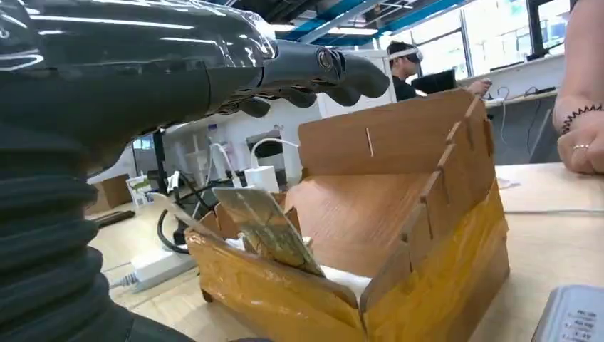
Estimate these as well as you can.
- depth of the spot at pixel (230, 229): 29.2cm.
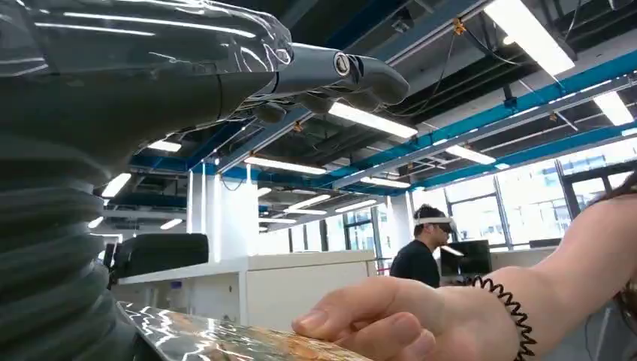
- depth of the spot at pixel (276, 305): 33.1cm.
